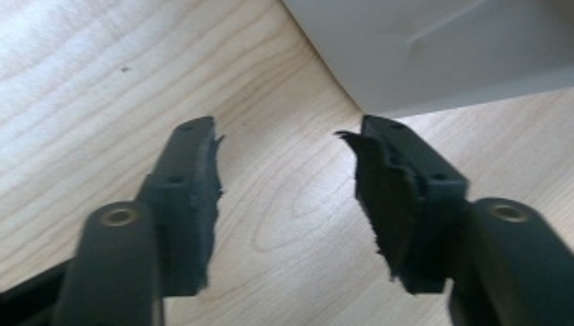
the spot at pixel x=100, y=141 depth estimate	15.6 centimeters.
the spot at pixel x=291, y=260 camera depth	17.6 centimeters.
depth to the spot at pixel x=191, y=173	8.3 centimeters.
